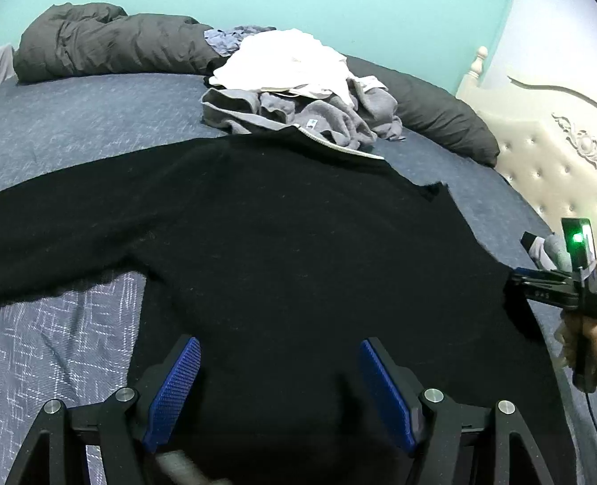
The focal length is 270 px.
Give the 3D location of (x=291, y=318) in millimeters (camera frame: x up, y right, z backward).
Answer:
(-48, -4, -172)

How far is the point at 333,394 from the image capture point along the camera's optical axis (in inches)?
5.59

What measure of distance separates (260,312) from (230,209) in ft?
0.321

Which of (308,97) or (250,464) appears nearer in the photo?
(250,464)

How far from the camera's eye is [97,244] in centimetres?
14.4

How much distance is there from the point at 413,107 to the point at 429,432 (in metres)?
0.942

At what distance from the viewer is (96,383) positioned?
10.8cm

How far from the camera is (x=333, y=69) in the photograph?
0.575m

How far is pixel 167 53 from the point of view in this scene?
0.510 m

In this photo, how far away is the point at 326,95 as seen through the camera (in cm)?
48.0

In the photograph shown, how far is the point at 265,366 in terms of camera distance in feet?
0.472

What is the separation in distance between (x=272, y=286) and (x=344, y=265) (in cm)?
7.1

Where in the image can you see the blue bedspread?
(33,362)

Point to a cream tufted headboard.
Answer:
(567, 161)

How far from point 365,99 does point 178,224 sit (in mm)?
602

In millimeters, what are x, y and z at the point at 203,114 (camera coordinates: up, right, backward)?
(202, -143, -378)

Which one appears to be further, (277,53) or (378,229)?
(277,53)

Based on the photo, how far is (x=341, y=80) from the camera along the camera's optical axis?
0.559 meters

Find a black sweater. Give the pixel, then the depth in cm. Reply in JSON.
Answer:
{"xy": [278, 237], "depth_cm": 22.2}

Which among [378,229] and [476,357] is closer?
[476,357]
